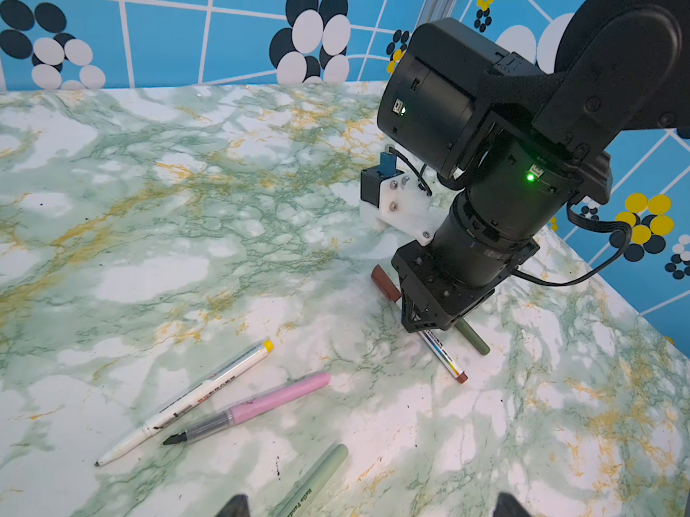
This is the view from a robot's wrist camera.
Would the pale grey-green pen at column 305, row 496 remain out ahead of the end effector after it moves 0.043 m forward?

yes

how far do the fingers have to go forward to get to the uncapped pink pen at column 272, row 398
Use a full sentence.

The forward distance from the fingertips along the gripper's pointing direction to the uncapped pink pen at column 272, row 398 is 152 mm.

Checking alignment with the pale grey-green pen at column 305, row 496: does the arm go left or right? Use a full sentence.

Relative to the end effector, the pale grey-green pen at column 305, row 496 falls on the left.

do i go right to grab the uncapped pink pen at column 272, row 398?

no

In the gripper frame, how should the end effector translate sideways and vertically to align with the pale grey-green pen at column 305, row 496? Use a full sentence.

Aligning the claw with the pale grey-green pen at column 305, row 496 in the tool frame takes 40 mm to the left and 128 mm down.

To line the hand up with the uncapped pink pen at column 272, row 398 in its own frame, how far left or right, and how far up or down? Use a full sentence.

To center the uncapped pink pen at column 272, row 398 on the tool axis, the gripper moves 68 mm to the left and 92 mm down.

